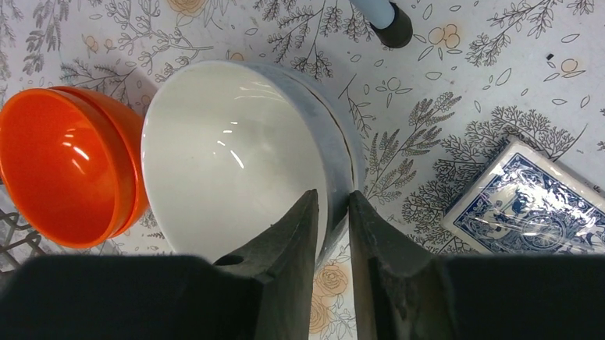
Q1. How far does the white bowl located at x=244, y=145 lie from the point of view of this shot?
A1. ~20.6 centimeters

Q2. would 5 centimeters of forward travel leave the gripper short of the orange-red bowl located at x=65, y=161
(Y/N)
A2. Y

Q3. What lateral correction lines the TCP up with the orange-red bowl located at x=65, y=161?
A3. 20.7 centimeters to the left

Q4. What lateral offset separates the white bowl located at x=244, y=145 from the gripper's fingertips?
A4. 5.4 centimeters to the left

